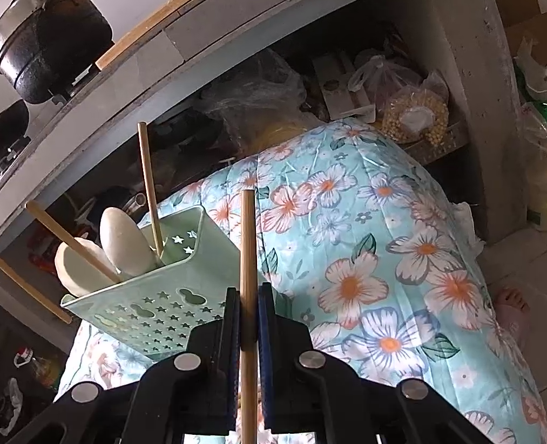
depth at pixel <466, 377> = 18.5 cm
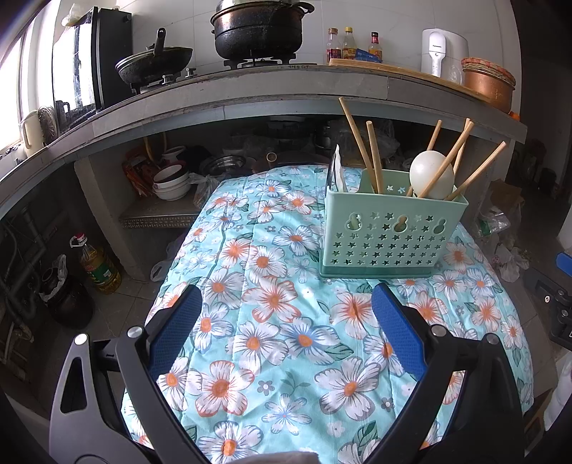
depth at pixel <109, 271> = 81.3 cm
